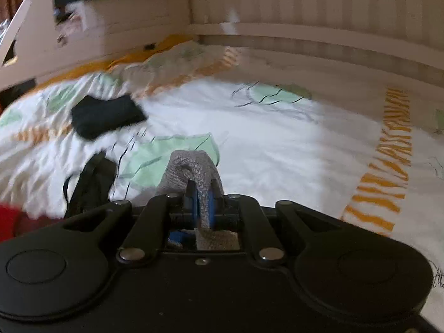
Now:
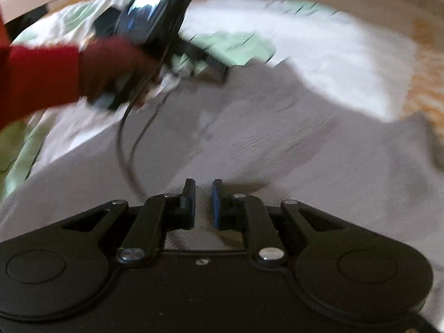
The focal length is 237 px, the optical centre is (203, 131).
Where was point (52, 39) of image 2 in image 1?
[34, 123]
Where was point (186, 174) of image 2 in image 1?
hidden
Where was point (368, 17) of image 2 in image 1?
[336, 98]
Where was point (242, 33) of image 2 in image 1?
[198, 136]
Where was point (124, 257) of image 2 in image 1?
on the gripper
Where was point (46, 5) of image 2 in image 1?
[35, 79]
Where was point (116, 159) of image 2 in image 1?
hidden
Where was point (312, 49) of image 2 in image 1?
[259, 158]
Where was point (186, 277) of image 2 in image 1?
on the gripper
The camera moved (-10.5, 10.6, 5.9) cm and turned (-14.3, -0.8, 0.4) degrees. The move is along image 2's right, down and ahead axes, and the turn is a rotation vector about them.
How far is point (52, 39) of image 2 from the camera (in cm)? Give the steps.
Same point in image 1: (34, 123)
Lens distortion: too large to triangulate
Depth ≈ 63.2 cm
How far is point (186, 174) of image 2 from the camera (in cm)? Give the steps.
Same point in image 1: hidden, so can't triangulate
Depth ≈ 21.0 cm
